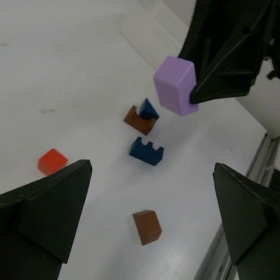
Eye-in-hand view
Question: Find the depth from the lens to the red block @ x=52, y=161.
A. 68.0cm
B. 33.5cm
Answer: B

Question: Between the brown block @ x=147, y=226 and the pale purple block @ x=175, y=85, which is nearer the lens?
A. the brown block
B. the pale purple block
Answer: B

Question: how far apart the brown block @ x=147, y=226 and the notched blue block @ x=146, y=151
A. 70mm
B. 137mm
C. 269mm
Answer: B

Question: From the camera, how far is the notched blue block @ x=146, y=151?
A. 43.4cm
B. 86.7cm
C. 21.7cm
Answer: A

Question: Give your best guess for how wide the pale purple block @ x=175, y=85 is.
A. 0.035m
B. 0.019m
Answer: A

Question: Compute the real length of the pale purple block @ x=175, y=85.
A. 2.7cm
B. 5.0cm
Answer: B

